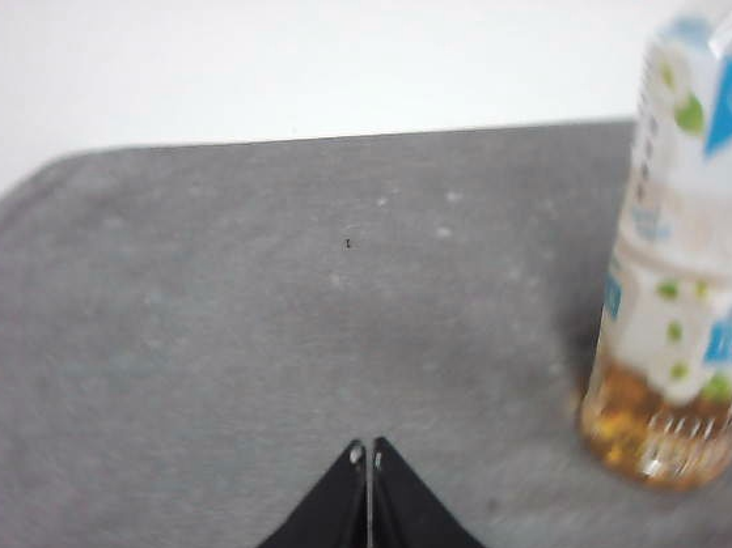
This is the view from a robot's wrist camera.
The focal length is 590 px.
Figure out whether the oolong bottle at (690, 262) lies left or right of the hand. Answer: Right
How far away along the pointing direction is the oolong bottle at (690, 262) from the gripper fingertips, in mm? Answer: 87 millimeters
